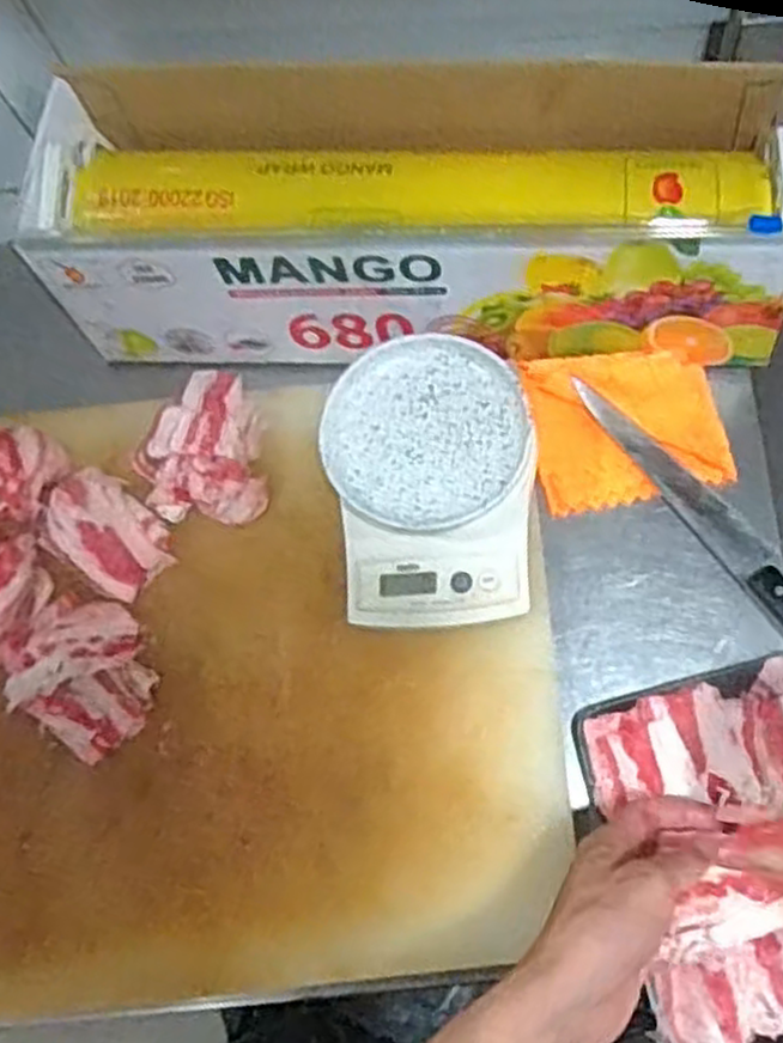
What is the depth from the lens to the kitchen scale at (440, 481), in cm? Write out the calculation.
Opposite edges: (429, 332), (429, 629)
Physical span parallel to the image plane ≈ 19.9 cm
Apparent span = 629 − 332 = 297 px
Focal length ≈ 910 px
Distance from the camera = focal length × physical span / apparent span = 910 × 19.9 / 297 = 61.0 cm
